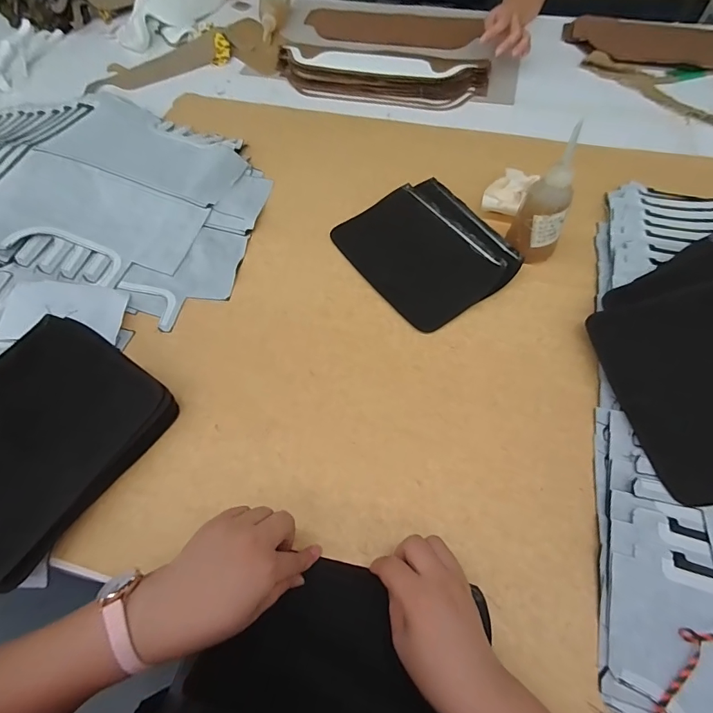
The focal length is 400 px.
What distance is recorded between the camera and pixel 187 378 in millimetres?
476

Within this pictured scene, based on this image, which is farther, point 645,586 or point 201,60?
point 201,60

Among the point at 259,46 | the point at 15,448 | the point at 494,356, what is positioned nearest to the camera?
the point at 15,448

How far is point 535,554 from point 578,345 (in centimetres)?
24.9

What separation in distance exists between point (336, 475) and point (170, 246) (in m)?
0.397

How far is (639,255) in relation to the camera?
20.66 inches

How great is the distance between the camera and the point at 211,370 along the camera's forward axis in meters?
0.482

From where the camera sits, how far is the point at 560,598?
347 mm

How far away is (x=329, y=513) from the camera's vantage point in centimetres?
39.6

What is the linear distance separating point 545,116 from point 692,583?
2.394 ft

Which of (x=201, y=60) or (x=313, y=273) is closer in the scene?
(x=313, y=273)

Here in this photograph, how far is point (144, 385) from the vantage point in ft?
1.414

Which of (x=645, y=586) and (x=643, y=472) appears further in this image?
(x=643, y=472)

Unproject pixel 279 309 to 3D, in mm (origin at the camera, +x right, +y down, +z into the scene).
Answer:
(-101, -61, 533)

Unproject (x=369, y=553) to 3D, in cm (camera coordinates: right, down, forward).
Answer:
(1.2, 18.6, 37.5)

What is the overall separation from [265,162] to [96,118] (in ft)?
0.922

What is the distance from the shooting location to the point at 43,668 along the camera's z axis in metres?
0.257

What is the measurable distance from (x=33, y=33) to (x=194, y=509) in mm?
1162

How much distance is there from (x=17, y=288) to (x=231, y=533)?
44.6 centimetres

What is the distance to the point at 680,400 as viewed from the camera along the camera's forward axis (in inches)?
15.71

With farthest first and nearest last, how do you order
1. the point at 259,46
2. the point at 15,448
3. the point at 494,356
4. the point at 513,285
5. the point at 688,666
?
1. the point at 259,46
2. the point at 513,285
3. the point at 494,356
4. the point at 15,448
5. the point at 688,666

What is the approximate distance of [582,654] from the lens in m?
0.324

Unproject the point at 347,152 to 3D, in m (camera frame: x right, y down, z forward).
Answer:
(-0.014, -0.332, 0.663)
